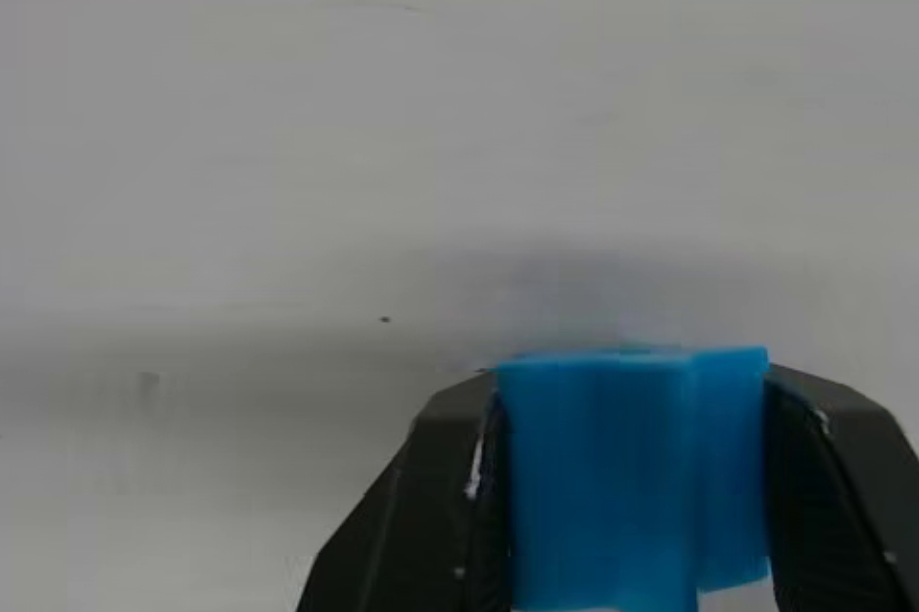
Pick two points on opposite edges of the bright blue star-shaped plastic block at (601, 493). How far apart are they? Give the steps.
Real size ≈ 2.9 cm
Opposite edges: (512, 496), (759, 489)
Apparent size = √((759 − 512)² + (496 − 489)²) = 247 px
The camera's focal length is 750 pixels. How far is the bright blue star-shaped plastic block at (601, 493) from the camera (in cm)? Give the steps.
Distance = focal length × real size / apparent size = 750 × 2.9 / 247 = 8.8 cm
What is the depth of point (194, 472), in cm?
9.8
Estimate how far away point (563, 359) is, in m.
0.09
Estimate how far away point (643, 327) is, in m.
0.11
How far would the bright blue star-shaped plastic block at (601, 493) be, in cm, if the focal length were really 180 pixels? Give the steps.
Distance = focal length × real size / apparent size = 180 × 2.9 / 247 = 2.1 cm
